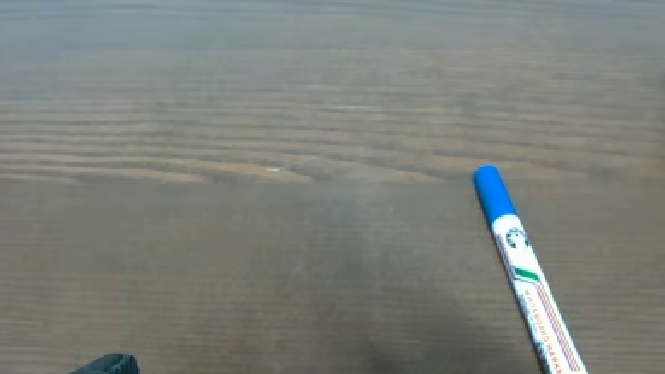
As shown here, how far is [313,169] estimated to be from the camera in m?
0.34

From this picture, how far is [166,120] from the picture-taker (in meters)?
0.38

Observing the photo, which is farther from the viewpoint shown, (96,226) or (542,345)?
(96,226)

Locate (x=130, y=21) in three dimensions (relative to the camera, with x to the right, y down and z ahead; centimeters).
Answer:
(-16.4, -13.7, 47.9)

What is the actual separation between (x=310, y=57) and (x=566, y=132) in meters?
0.19

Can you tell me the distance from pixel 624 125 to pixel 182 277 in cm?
28.0

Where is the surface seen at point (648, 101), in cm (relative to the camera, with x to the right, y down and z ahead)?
(21.3, -5.8, 35.2)

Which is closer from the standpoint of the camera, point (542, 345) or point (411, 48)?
point (542, 345)

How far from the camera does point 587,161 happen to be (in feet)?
1.04

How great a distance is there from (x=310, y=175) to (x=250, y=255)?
6.4 centimetres

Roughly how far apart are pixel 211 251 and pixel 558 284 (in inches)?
7.00

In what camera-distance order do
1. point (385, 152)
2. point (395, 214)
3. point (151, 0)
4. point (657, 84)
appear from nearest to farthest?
1. point (395, 214)
2. point (385, 152)
3. point (657, 84)
4. point (151, 0)

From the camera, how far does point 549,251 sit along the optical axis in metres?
0.28

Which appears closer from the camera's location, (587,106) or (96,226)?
(96,226)

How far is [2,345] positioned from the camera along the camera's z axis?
10.67 inches

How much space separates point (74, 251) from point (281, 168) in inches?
4.65

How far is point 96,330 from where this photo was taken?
27.2 cm

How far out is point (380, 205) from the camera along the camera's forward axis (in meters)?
0.31

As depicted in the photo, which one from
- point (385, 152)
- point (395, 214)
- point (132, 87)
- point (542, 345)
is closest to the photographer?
point (542, 345)

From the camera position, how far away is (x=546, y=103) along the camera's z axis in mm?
360

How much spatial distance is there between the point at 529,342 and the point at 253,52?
29.6cm

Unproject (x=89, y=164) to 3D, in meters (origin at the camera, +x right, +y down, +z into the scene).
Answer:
(-0.146, -0.014, 0.356)

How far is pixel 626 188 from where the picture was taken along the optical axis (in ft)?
0.99
